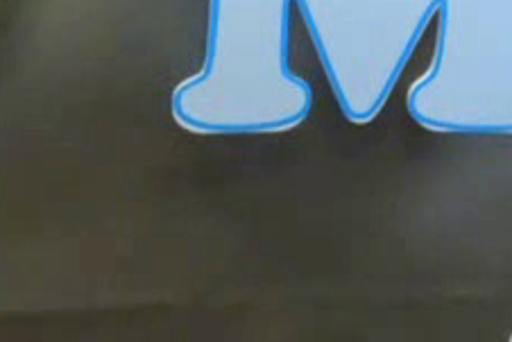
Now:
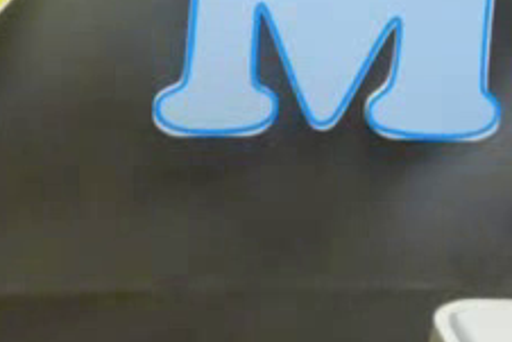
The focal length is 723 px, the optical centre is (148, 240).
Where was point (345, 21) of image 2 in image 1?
[384, 1]
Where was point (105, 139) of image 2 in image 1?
[118, 138]
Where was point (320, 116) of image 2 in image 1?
[358, 107]
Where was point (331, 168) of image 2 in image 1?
[371, 166]
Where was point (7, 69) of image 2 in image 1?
[7, 62]
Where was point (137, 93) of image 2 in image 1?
[153, 86]
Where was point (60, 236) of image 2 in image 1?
[73, 247]
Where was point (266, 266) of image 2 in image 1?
[302, 275]
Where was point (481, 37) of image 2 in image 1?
out of view
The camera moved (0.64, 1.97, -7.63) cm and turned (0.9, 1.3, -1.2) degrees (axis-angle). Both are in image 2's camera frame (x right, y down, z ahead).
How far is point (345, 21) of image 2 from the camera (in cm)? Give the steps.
Same point in image 1: (384, 1)
Lens distortion: too large to triangulate
Depth by eye ≈ 69.2 cm
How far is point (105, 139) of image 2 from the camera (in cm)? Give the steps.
Same point in image 1: (118, 138)
Lens distortion: too large to triangulate
Depth by eye ≈ 71.1 cm
